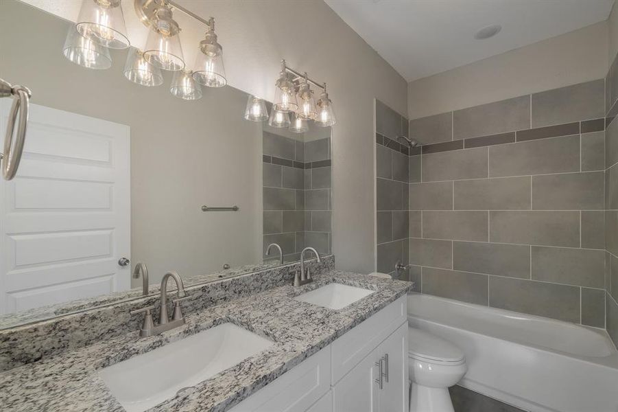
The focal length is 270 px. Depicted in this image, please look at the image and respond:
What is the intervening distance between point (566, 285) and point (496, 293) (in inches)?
18.3

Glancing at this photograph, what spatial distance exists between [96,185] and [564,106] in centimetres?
298

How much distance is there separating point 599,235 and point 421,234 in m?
1.23

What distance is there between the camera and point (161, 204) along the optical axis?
1.01m

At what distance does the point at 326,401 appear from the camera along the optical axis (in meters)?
0.87

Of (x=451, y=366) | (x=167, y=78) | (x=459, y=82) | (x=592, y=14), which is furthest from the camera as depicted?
(x=459, y=82)

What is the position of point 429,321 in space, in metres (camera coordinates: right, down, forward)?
(0.90, 0.86, 1.99)

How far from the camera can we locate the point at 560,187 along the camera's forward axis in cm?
205

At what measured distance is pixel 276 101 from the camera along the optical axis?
1447mm

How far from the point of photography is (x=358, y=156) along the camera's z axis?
208 centimetres

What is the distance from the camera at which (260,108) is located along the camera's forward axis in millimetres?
1379

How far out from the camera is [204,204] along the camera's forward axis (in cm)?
115

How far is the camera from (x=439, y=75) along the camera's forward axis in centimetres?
262

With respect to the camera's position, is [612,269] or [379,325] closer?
[379,325]

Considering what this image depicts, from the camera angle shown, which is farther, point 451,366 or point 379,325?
point 451,366

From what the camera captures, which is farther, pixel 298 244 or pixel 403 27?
pixel 403 27

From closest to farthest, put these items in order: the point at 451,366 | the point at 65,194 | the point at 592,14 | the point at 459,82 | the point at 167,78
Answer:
the point at 65,194
the point at 167,78
the point at 451,366
the point at 592,14
the point at 459,82

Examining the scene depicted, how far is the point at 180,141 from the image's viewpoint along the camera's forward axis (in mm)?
1068

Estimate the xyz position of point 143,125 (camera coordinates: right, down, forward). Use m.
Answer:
(-0.60, -0.29, 0.96)

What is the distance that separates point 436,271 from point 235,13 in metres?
2.59

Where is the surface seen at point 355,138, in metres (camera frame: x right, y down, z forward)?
(0.36, -0.52, 2.06)

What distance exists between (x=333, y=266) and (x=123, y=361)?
1.26 meters

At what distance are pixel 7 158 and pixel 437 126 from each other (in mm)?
2881
